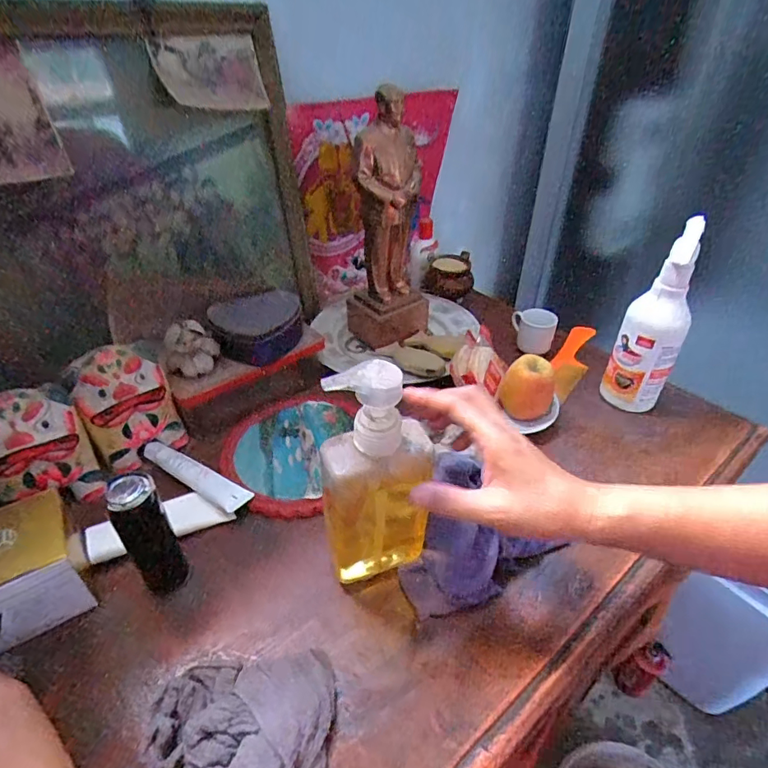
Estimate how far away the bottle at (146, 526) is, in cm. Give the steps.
Edge pixels: (121, 475), (169, 592)
Physical span ≈ 10.8 cm
Apparent span = √((169 - 121)² + (592 - 475)²) = 126 px
Focal length ≈ 490 px
Distance = focal length × physical span / apparent span = 490 × 10.8 / 126 = 42.0 cm
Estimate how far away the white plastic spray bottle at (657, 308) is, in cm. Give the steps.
Edge pixels: (702, 214), (619, 410)
Physical span ≈ 25.9 cm
Apparent span = √((702 - 619)² + (410 - 214)²) = 213 px
Distance = focal length × physical span / apparent span = 490 × 25.9 / 213 = 59.6 cm
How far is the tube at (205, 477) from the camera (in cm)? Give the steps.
Edge pixels: (143, 448), (244, 505)
Physical span ≈ 12.7 cm
Apparent span = √((244 - 143)² + (505 - 448)²) = 116 px
Distance = focal length × physical span / apparent span = 490 × 12.7 / 116 = 53.6 cm
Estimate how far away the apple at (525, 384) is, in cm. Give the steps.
Edge pixels: (526, 354), (526, 421)
Physical span ≈ 8.1 cm
Apparent span = 421 - 354 = 67 px
Distance = focal length × physical span / apparent span = 490 × 8.1 / 67 = 59.2 cm
